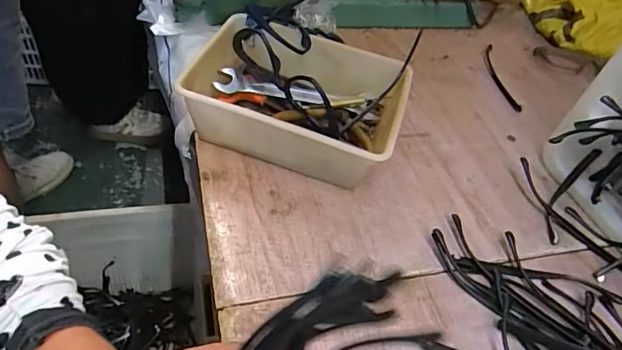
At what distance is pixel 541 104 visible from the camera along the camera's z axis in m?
0.600

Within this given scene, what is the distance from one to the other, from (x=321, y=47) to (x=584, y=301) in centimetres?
33.4

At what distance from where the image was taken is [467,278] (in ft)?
1.388

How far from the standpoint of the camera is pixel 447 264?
42.8 cm

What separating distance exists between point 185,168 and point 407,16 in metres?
0.367

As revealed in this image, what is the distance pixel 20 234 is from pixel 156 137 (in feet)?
3.830

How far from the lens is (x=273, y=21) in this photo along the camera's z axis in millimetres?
516

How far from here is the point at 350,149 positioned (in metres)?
0.418

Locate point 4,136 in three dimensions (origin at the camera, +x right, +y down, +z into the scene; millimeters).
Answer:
(-492, -62, 752)

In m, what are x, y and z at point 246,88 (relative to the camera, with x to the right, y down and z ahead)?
(-0.067, -0.090, 0.494)

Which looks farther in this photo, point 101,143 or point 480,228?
point 101,143

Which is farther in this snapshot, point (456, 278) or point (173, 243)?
point (173, 243)

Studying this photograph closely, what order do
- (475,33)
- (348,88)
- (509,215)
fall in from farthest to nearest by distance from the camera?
(475,33) > (348,88) > (509,215)

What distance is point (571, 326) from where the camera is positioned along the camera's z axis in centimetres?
40.3

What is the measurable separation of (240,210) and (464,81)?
35.0 cm

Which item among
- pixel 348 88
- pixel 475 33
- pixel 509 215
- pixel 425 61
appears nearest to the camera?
pixel 509 215

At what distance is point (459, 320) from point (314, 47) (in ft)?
0.963

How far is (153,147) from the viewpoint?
1.436 m

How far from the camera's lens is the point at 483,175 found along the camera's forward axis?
513 millimetres

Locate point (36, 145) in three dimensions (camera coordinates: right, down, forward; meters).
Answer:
(-0.819, -0.089, 1.402)

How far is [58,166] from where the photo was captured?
1.330 m

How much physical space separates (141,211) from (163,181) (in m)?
0.503

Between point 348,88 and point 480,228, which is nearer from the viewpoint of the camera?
point 480,228
